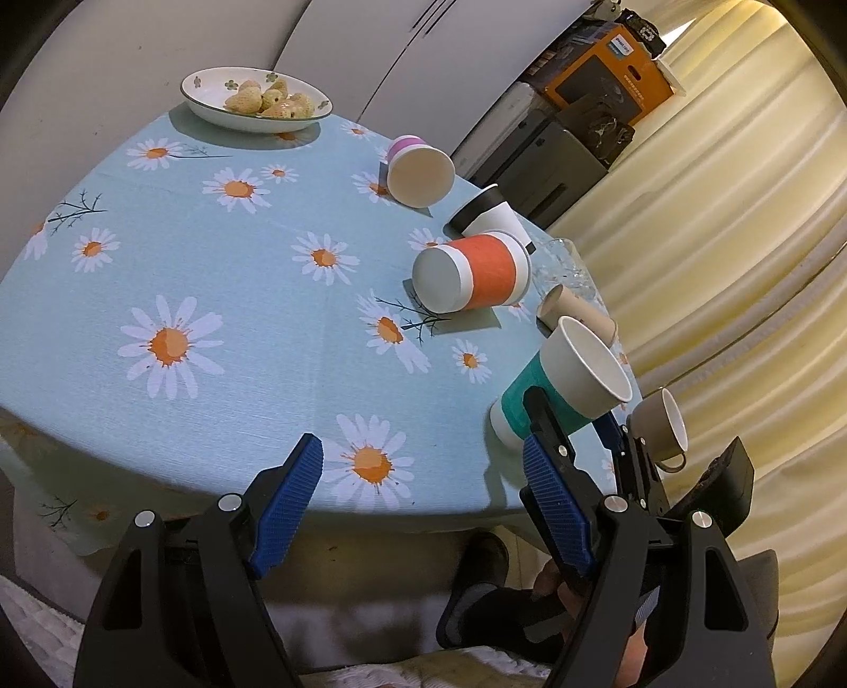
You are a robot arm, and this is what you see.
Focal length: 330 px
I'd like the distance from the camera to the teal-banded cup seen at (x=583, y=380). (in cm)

17.7cm

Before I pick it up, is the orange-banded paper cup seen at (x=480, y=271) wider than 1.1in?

yes

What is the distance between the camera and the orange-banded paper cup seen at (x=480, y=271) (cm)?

24.7cm

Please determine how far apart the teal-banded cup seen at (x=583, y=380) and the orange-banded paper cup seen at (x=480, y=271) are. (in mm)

118mm

